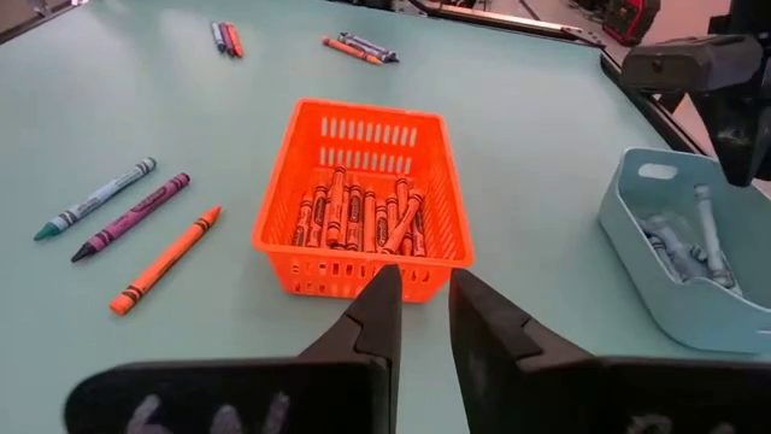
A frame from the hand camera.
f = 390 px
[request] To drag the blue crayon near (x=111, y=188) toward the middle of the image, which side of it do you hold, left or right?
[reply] Right
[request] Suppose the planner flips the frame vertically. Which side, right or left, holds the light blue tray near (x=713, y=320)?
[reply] Right
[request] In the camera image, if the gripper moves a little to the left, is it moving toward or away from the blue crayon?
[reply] Toward
